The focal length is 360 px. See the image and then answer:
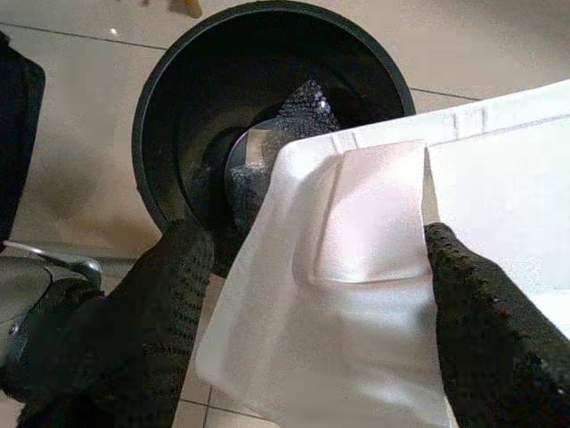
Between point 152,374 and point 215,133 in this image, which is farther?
point 215,133

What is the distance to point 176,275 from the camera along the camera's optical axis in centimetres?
7.1

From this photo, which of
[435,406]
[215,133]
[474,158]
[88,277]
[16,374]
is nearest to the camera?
[435,406]

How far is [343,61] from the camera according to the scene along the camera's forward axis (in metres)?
0.34

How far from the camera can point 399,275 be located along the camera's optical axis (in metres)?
0.09

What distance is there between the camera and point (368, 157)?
0.347 feet

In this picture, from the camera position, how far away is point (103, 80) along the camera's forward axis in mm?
581

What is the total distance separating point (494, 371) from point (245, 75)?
398 mm

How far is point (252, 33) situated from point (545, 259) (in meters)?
0.32

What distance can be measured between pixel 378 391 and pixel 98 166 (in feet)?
2.00

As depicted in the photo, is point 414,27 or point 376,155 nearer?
point 376,155

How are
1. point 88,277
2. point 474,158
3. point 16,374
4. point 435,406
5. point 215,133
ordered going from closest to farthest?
1. point 435,406
2. point 474,158
3. point 16,374
4. point 88,277
5. point 215,133

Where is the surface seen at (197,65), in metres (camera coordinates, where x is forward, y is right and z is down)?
(0.341, -0.085, -0.141)

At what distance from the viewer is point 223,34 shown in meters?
0.32

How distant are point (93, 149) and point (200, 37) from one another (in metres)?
0.37

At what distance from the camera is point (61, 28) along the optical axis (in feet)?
1.91

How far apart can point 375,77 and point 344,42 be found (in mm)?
42

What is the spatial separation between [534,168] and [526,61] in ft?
1.81

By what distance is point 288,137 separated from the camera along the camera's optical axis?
0.50 meters

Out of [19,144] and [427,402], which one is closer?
[427,402]

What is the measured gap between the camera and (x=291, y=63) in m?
0.39

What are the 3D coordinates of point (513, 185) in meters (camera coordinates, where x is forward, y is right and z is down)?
(0.106, 0.068, -0.008)

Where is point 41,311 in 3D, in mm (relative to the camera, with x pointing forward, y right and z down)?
(204, -141, 57)
